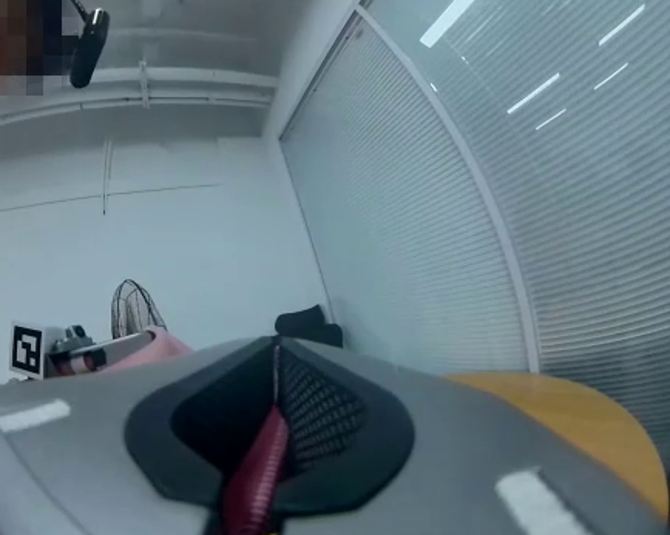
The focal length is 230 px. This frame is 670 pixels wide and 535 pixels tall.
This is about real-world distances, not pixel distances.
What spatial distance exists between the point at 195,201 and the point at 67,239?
961 millimetres

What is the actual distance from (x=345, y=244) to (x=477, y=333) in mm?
773

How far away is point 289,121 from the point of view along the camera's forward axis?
1.401 meters

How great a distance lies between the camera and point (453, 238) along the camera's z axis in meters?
0.840

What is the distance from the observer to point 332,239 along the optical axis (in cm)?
139.8

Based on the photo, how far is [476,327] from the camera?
0.841m

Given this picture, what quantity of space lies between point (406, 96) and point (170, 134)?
69.23 inches

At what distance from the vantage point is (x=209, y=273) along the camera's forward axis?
1.400m

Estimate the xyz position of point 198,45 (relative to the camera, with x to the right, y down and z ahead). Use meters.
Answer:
(-1.046, -1.838, 1.168)

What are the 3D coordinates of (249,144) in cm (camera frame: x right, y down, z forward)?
(-70.4, -105.3, 171.0)

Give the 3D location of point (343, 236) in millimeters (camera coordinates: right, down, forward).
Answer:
(50, -170, 1312)

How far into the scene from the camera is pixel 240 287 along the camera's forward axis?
1495mm

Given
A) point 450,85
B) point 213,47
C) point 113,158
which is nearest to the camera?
point 450,85

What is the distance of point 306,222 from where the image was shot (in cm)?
158.0

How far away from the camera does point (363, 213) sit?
1.157m

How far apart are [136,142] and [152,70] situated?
64.5 cm

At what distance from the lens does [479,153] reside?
67.3 cm

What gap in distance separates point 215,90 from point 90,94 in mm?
901

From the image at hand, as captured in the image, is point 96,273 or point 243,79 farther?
point 243,79

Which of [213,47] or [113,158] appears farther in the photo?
[213,47]

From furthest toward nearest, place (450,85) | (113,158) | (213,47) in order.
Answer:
(213,47) > (113,158) > (450,85)

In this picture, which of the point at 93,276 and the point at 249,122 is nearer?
the point at 93,276

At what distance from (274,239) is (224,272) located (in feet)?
1.416
